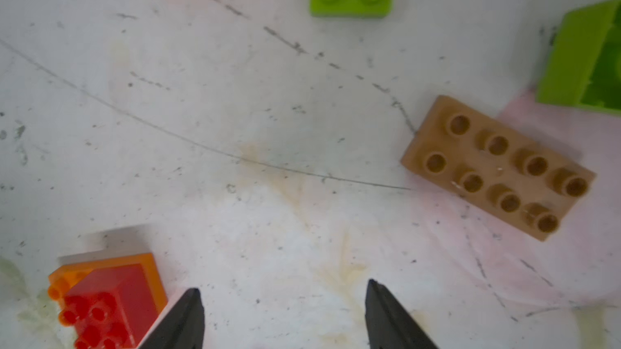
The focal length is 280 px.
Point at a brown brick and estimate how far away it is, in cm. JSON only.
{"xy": [497, 166], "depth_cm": 11.2}
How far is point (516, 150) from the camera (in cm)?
11.0
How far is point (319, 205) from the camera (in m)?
0.136
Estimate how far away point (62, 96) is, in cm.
14.5
